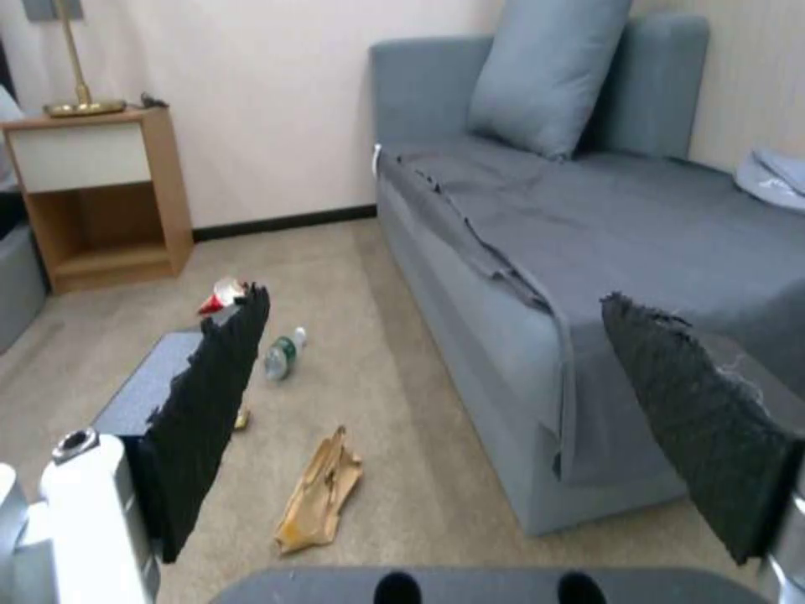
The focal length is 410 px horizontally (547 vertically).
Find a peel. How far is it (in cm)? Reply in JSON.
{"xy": [318, 496], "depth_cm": 68.7}
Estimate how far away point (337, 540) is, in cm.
67.1
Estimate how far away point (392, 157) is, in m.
1.33
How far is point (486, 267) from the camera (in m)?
0.66
